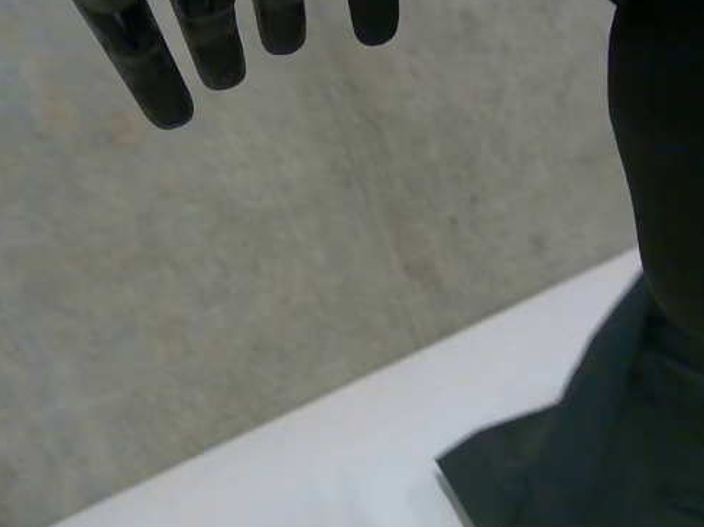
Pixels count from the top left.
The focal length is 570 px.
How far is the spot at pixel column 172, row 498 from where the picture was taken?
64.7 centimetres.
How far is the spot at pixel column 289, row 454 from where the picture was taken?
64.8 centimetres.
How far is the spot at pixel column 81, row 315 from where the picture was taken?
66.7 centimetres.
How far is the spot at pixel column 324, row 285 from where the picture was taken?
73.1 centimetres.
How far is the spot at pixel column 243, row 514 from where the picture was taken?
56.9 centimetres.
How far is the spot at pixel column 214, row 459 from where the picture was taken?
69.7 centimetres.
